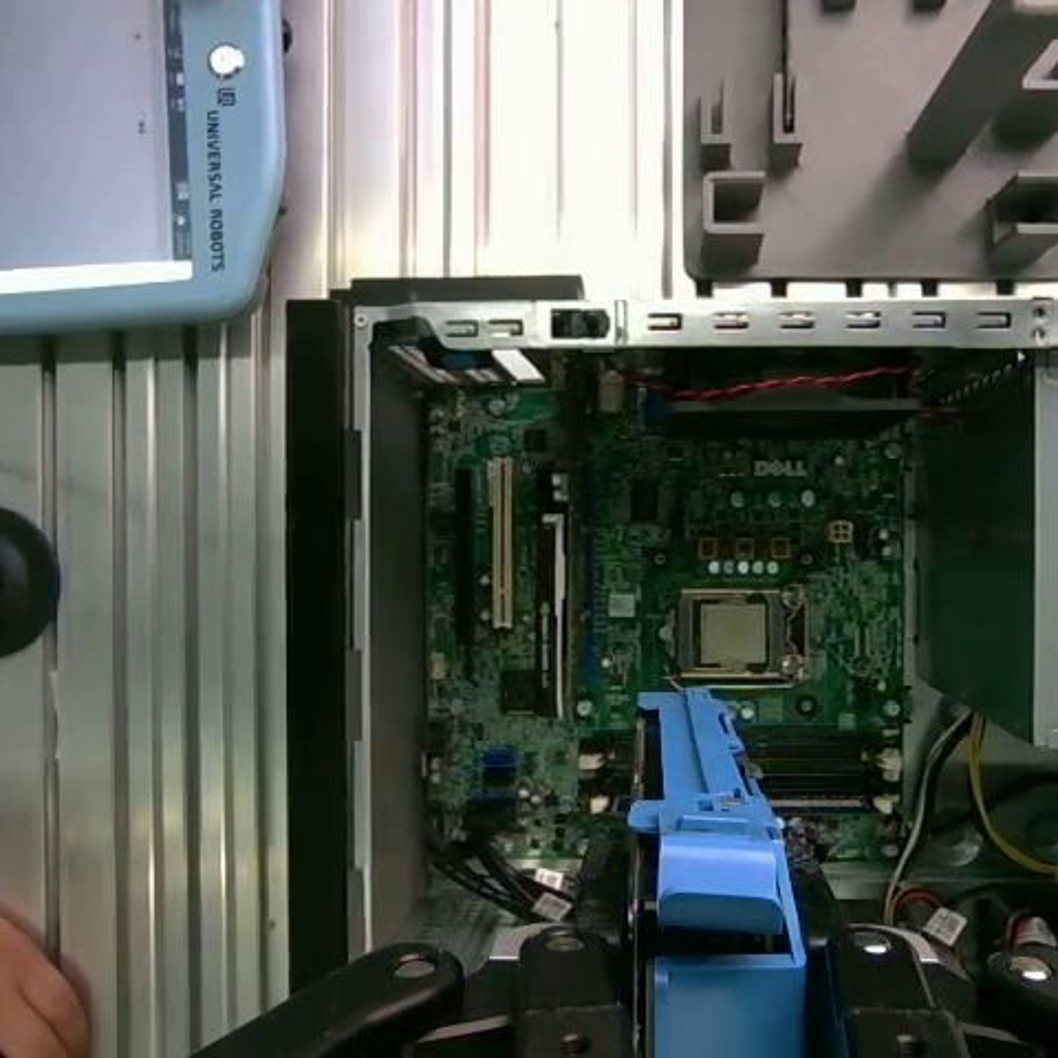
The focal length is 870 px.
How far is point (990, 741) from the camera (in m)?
0.450
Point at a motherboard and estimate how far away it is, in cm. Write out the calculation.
Location: (616, 556)
Edges: (428, 617), (904, 617)
Size in the image = 904 - 428 = 476 px
Real size ~ 24.3 cm
Depth = focal length * real size / size in the image = 870 * 24.3 / 476 = 44.4 cm
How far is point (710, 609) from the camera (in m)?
0.440
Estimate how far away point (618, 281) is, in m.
0.461
